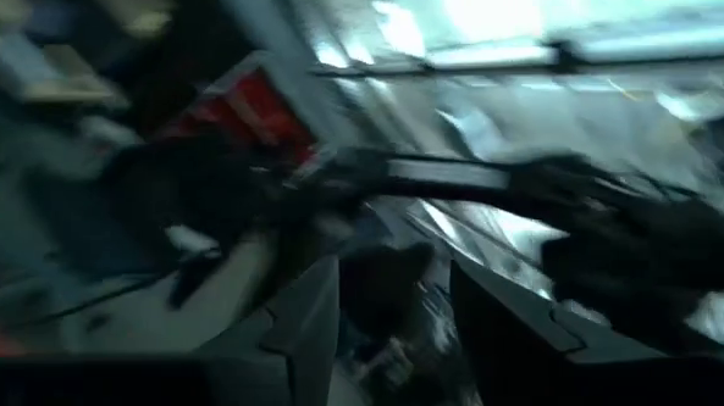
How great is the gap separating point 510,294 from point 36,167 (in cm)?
178.4

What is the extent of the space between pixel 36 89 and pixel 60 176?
33.7 centimetres

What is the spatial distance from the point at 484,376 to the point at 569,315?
24 mm

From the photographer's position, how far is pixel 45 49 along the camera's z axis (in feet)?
4.734

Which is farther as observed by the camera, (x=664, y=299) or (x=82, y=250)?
(x=82, y=250)

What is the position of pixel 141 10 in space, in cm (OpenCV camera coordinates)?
(-200.6, -174.9, 356.1)

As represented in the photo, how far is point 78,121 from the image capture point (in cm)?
146.0

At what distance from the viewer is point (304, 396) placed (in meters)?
0.068

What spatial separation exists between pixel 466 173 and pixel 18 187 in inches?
65.50

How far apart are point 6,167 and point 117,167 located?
1.214 ft

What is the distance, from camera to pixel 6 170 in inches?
54.69

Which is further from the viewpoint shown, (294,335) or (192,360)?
(294,335)

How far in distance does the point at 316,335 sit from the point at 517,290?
4.2 centimetres

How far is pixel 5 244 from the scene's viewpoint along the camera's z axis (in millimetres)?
1391

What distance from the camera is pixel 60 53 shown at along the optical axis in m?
1.534

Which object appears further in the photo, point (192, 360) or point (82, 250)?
point (82, 250)

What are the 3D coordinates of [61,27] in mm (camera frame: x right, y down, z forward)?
(-1181, -691, 1538)

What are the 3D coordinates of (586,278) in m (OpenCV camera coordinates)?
(0.158, 0.053, 0.277)

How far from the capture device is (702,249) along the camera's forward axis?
313 millimetres

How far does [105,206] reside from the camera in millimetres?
1411

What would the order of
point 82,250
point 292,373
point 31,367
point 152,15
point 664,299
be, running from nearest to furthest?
point 31,367
point 292,373
point 664,299
point 82,250
point 152,15

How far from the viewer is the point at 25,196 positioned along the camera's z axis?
1415 millimetres

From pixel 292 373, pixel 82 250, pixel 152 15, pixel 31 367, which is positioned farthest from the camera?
pixel 152 15
